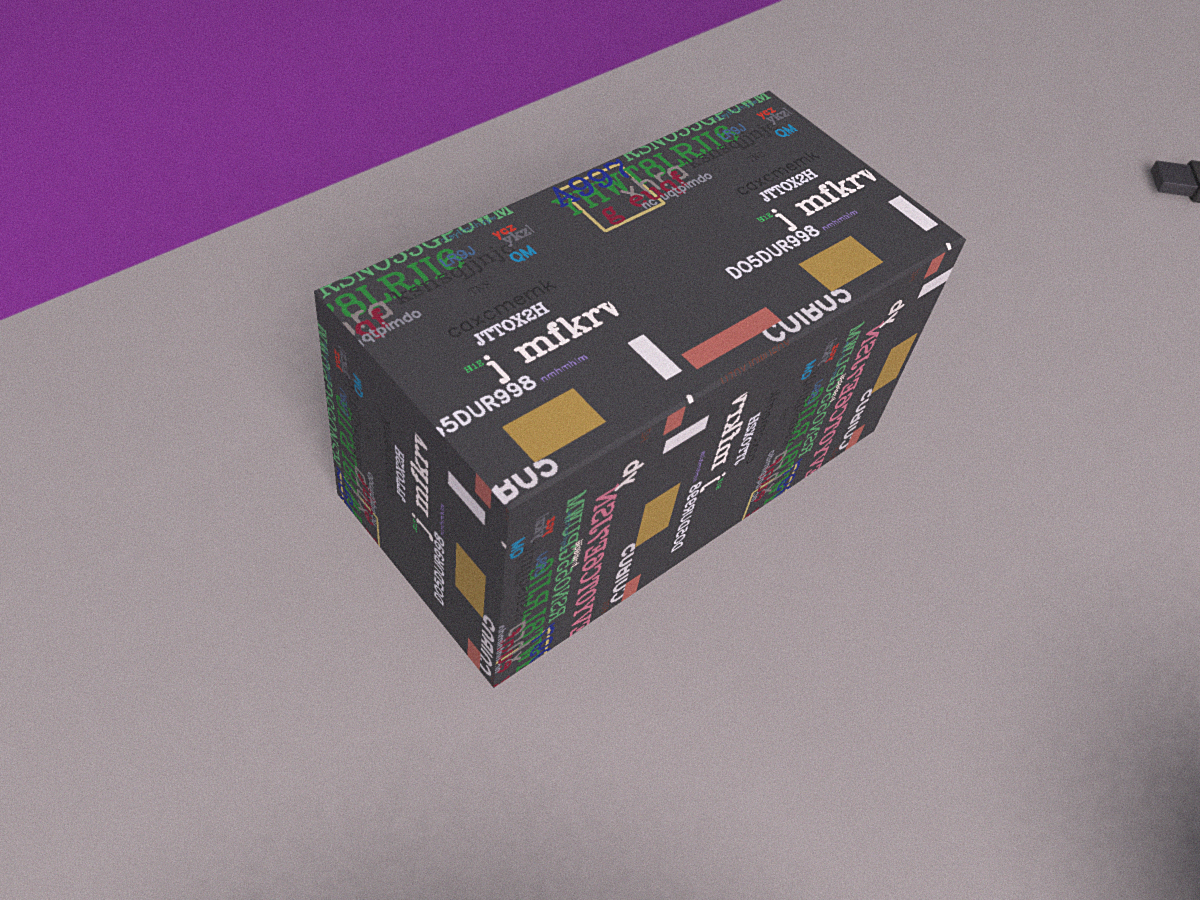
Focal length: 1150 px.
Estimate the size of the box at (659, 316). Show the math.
Real span ≈ 14.5 cm
Endpoints: (359, 519), (875, 171)
Span in the image = √((875 - 359)² + (519 - 171)²) = 622 px
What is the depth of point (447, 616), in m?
0.257
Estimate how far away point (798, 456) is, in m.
0.285
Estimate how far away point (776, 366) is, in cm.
23.6
